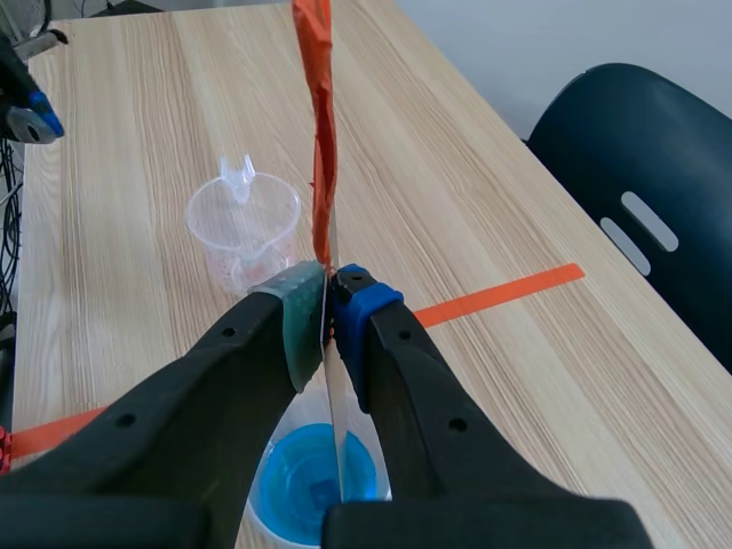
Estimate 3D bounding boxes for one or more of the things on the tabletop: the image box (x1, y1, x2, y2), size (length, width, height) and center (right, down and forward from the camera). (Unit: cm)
1. clear plastic cup: [185, 156, 301, 296]; [10.4, 9.0, 8.8]; [-10.6, -3.5, 41.3] cm

